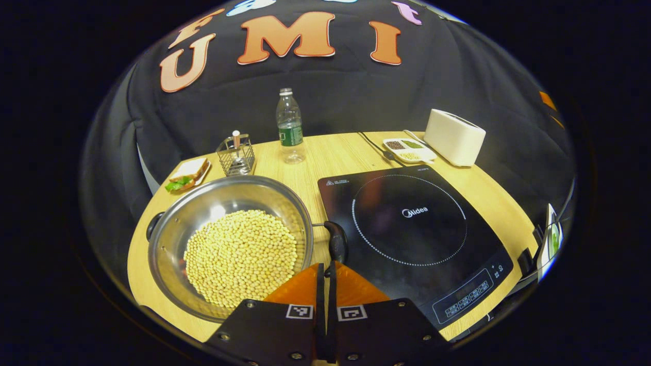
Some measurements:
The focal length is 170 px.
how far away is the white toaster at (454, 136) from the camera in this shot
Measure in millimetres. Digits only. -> 373
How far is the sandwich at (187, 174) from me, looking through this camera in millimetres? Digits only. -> 351
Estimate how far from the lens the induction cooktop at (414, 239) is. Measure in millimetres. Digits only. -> 189
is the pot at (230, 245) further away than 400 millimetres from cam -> no
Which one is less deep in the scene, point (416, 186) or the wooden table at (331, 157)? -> point (416, 186)
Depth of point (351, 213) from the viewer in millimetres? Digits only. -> 233
